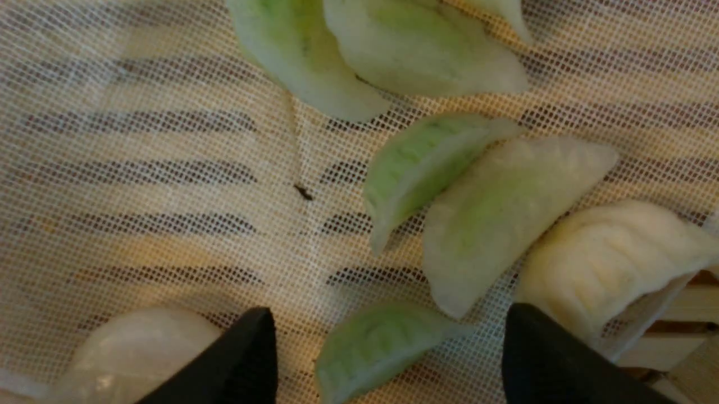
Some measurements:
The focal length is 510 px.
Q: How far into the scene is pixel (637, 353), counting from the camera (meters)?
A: 0.098 meters
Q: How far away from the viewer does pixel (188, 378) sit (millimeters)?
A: 88 millimeters
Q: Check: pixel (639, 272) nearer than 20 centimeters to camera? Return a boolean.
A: true
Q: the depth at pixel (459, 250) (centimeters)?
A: 12.6 centimeters
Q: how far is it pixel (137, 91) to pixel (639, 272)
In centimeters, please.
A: 13.0 centimeters
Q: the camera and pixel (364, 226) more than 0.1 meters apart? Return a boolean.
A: true
